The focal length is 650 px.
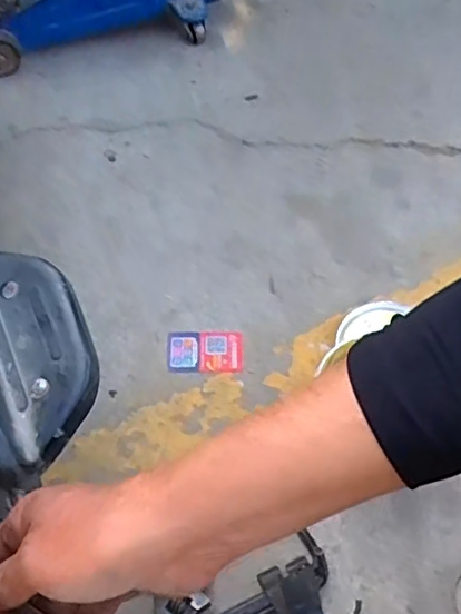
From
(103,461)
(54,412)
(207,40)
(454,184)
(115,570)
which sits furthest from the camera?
(207,40)

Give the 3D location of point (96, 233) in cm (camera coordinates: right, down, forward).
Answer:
(-17.2, -9.4, 83.1)

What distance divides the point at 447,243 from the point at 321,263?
16.3 cm

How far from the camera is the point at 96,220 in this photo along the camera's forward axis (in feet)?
2.767

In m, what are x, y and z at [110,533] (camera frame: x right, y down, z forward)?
(-0.051, 0.097, 0.271)

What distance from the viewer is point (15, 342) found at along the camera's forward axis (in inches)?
17.75

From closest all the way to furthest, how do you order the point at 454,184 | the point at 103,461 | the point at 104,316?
the point at 103,461 → the point at 104,316 → the point at 454,184

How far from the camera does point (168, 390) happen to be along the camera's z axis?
704 mm

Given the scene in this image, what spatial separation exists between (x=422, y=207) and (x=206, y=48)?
0.429 m

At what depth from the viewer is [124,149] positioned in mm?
913

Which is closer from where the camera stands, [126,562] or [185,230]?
[126,562]

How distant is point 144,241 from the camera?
823 mm

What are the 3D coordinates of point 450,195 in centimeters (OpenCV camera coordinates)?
(28.9, -14.6, 87.7)

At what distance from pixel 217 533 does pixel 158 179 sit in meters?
0.670

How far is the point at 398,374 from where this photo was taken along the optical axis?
0.896 ft

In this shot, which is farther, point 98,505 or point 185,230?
point 185,230

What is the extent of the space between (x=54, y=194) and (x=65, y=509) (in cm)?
64.4

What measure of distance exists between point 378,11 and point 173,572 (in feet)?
3.320

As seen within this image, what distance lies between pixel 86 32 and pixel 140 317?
50.6 cm

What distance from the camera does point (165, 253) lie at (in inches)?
32.02

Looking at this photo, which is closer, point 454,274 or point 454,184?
point 454,274

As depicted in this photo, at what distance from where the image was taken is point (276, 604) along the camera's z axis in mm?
572

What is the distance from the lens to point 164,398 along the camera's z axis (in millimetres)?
699
